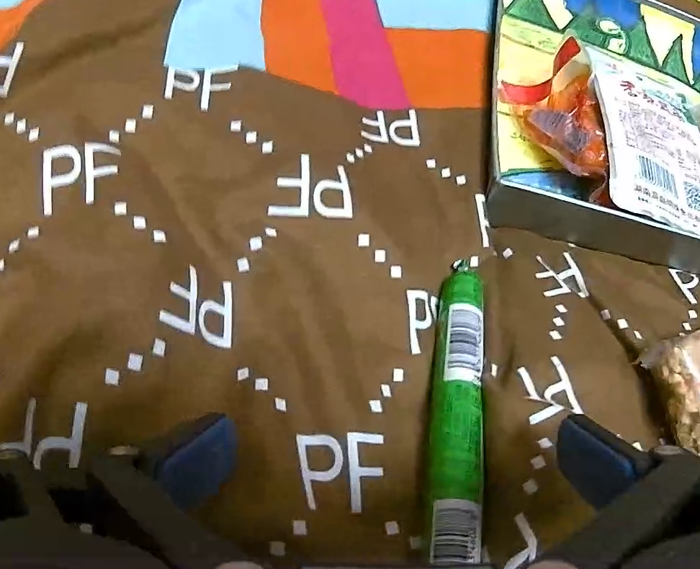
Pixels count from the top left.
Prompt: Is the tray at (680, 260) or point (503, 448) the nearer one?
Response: point (503, 448)

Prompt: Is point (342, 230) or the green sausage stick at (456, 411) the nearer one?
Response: the green sausage stick at (456, 411)

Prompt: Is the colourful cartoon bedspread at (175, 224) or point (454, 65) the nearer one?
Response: the colourful cartoon bedspread at (175, 224)

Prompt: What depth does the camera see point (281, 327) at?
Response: It's roughly 18.4 cm from the lens.

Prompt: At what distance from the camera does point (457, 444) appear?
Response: 16.6 cm or so.

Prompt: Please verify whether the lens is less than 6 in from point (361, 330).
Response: No.

